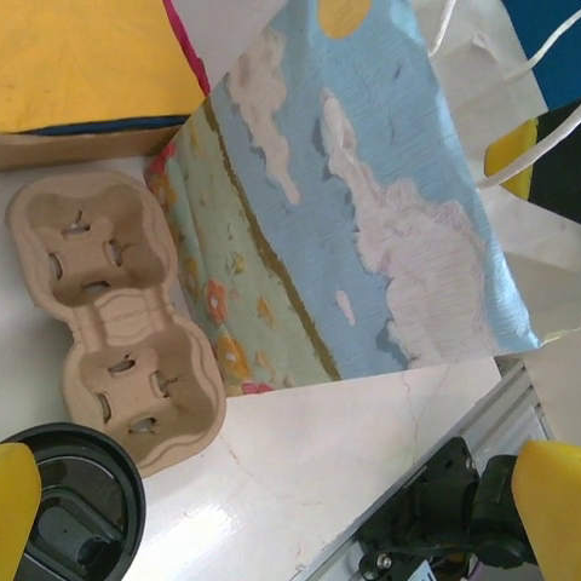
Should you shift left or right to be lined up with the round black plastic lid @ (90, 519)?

Left.

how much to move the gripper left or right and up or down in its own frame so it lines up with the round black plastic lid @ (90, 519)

8.3 cm left, 11.7 cm down.

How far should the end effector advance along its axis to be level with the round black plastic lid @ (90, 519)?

Approx. 8.0 cm.

